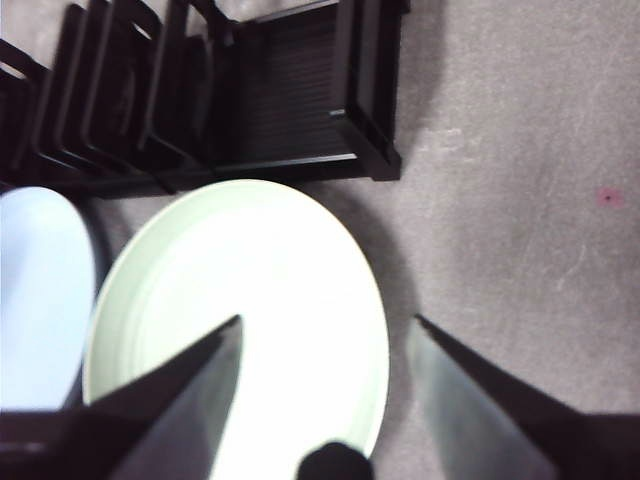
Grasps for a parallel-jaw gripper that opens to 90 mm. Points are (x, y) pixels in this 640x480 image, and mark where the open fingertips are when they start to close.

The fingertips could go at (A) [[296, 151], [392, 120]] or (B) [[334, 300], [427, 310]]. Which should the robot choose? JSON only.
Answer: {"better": "B", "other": "misses"}

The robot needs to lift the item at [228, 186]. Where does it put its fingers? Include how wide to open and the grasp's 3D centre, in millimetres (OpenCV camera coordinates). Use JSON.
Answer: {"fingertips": [[255, 235], [276, 173]], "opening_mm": 40, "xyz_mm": [-38, -21, 279]}

